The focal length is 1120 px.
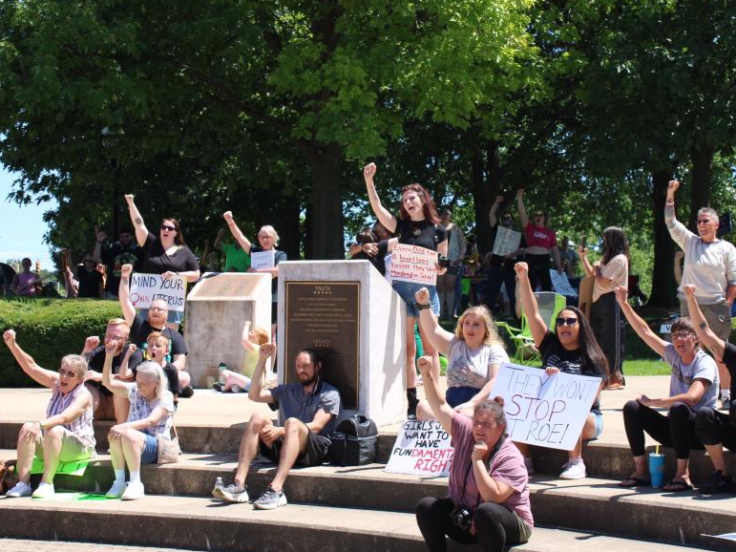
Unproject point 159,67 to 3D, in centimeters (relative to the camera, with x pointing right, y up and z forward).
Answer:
(-407, 408, 2180)

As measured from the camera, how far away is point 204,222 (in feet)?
97.2

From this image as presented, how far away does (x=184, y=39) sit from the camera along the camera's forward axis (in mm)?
21266

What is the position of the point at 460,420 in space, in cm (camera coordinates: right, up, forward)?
(64, -99, 770)

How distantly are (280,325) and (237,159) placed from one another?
16.1 m

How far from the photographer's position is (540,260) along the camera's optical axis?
66.5ft

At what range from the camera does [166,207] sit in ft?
92.8

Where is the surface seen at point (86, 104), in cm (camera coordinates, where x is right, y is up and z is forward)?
(-505, 307, 1995)

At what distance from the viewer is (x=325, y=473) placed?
917 cm

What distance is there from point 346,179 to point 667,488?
1974 centimetres

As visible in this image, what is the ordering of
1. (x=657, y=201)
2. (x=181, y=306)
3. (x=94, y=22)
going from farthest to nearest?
1. (x=657, y=201)
2. (x=94, y=22)
3. (x=181, y=306)

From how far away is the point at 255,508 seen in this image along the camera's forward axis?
8.86m

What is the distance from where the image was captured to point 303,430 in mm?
9235

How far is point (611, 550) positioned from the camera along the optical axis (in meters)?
7.34

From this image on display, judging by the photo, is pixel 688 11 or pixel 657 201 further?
pixel 657 201

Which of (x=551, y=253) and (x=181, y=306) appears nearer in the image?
(x=181, y=306)

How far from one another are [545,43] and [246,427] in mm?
18445

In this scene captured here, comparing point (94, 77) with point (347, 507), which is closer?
point (347, 507)

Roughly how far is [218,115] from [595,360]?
53.7ft

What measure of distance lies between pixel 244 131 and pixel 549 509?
722 inches

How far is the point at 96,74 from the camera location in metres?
20.8

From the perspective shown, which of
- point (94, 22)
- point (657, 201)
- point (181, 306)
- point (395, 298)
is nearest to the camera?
point (395, 298)

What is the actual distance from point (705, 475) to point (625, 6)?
1787cm
